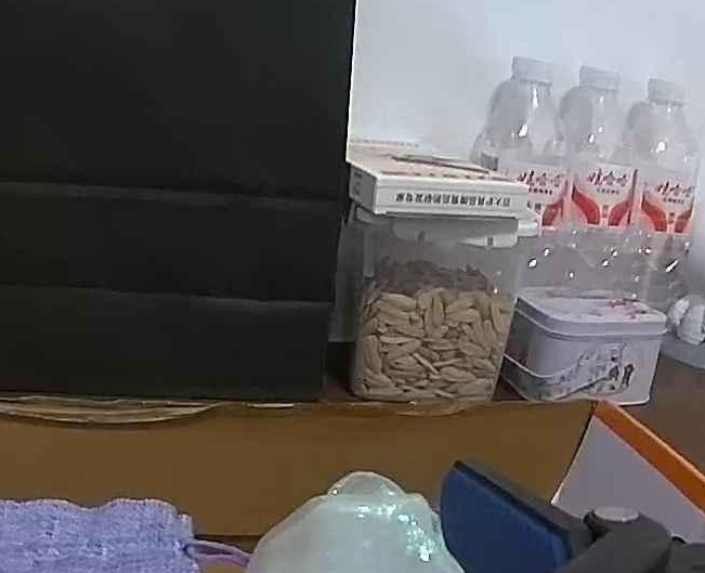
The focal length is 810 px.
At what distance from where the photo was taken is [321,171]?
46.6cm

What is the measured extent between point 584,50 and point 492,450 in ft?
1.272

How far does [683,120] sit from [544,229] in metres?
0.160

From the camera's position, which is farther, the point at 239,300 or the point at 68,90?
the point at 239,300

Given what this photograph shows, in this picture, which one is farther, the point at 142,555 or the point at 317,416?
the point at 317,416

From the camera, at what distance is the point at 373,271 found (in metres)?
0.488

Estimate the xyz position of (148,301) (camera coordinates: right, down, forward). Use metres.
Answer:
(-0.119, 0.009, 0.463)

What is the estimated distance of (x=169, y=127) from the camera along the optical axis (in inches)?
17.54

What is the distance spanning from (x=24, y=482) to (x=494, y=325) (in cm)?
30.5

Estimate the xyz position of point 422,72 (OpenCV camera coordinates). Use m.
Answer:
(0.056, -0.158, 0.588)

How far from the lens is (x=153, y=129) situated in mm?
444

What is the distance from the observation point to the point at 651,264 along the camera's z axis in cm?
61.9

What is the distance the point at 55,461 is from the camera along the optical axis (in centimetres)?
30.3

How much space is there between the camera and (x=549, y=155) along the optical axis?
594 mm

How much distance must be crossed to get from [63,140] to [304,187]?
142 millimetres

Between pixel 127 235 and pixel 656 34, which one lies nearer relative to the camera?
pixel 127 235

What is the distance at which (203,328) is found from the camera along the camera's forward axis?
0.474m

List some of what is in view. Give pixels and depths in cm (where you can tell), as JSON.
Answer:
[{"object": "seed jar", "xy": [432, 302], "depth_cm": 49.5}, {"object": "tin", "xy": [585, 352], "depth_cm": 52.4}, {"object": "black paper bag", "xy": [145, 129], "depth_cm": 44.3}, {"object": "crinkled clear plastic bag", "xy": [353, 572]}, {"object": "open cardboard box", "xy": [221, 466], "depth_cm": 32.1}]
